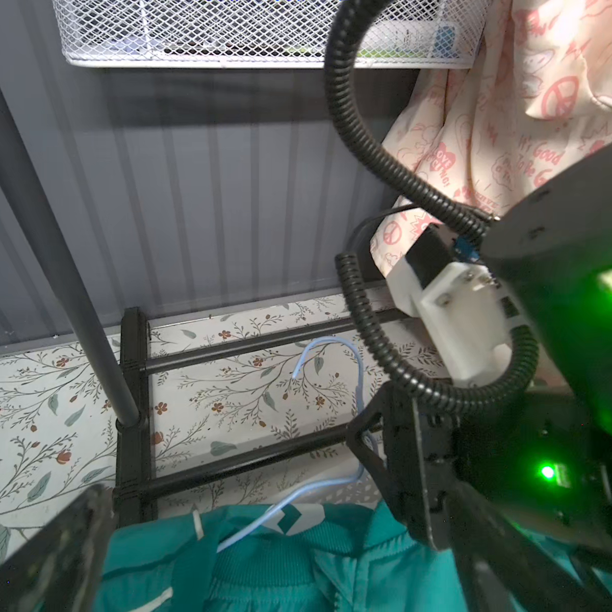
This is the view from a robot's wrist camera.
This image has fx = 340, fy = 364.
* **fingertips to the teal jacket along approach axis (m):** 0.054
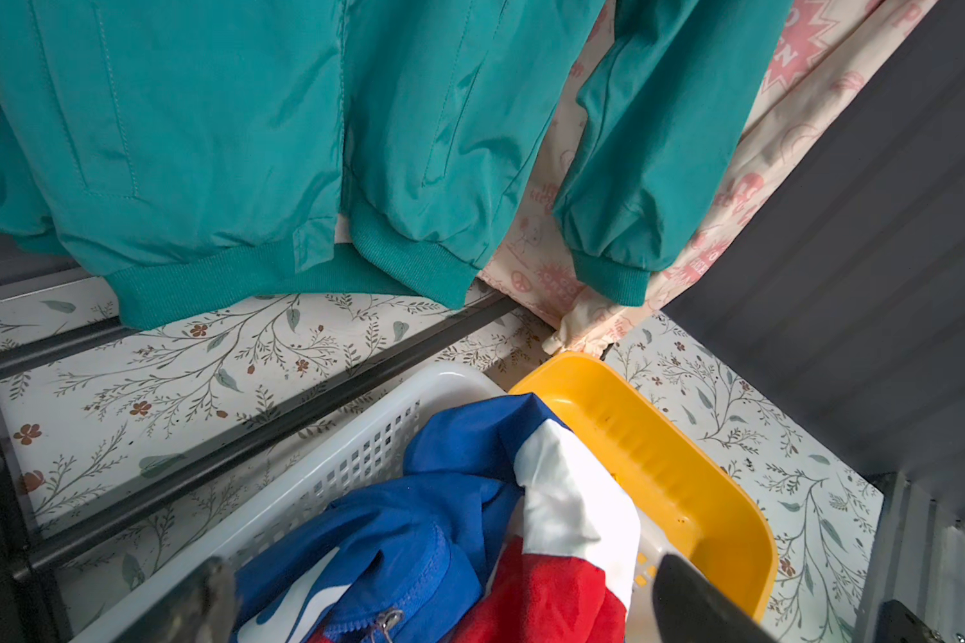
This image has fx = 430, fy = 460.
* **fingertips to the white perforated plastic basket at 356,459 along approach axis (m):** 0.169
